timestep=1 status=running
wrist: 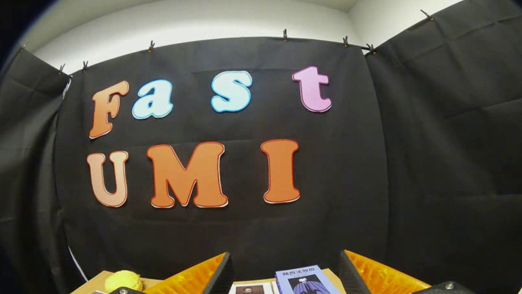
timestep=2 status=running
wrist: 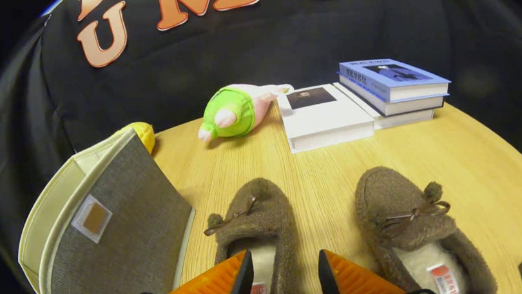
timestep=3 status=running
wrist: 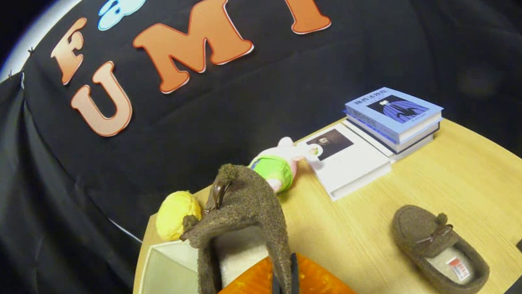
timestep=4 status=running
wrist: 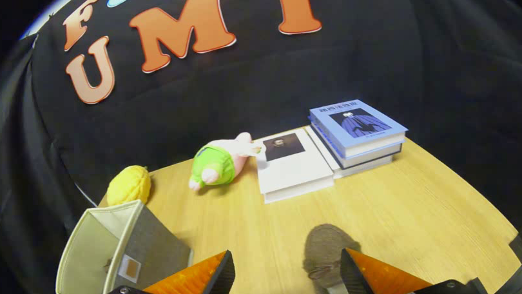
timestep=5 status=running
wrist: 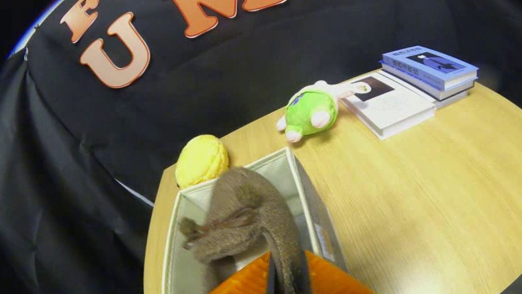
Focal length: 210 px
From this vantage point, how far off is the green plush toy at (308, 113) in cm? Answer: Approximately 43.9 cm.
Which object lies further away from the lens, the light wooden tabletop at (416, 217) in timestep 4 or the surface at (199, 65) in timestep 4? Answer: The surface at (199, 65) in timestep 4 is more distant.
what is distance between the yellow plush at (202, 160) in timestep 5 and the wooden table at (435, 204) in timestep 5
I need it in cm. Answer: About 51.3 cm, straight-line.
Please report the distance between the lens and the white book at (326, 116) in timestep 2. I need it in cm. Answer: Maybe 38.4 cm.
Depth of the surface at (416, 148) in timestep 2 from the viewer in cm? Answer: Approximately 28.6 cm.
